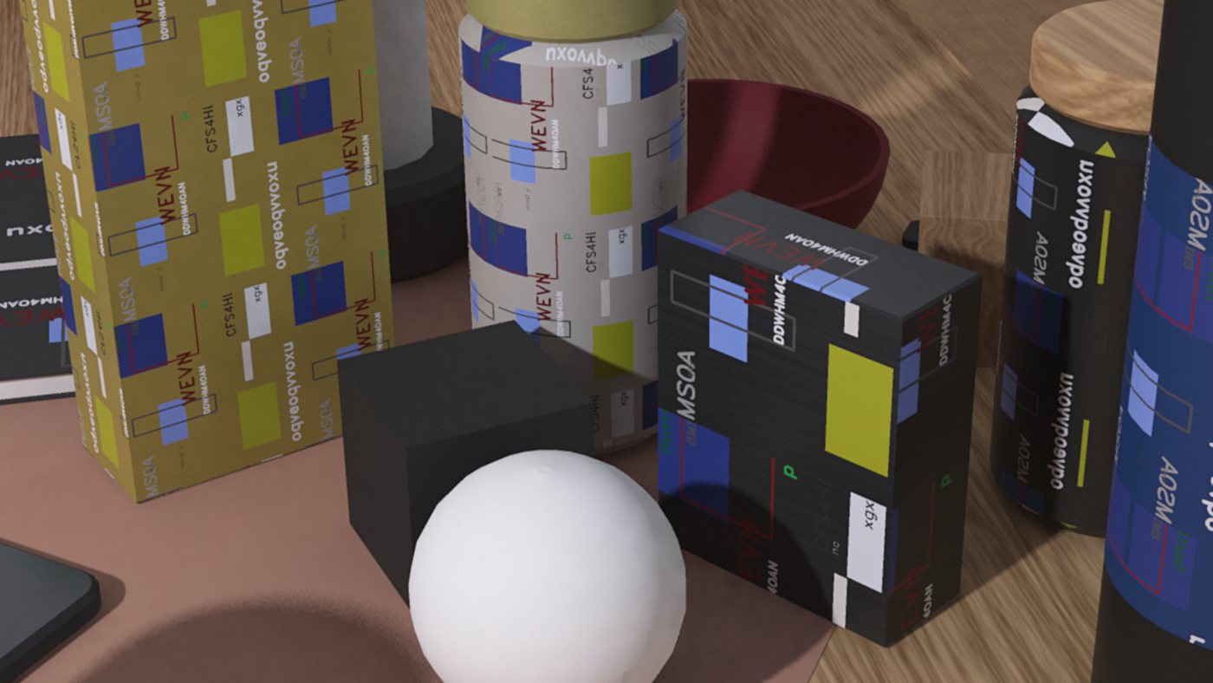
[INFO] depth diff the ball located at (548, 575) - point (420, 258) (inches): -10
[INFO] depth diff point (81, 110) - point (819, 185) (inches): -8
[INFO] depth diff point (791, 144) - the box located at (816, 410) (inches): 10
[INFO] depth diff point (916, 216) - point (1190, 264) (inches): 13
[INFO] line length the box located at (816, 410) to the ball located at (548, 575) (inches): 4
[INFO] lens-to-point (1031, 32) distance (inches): 110
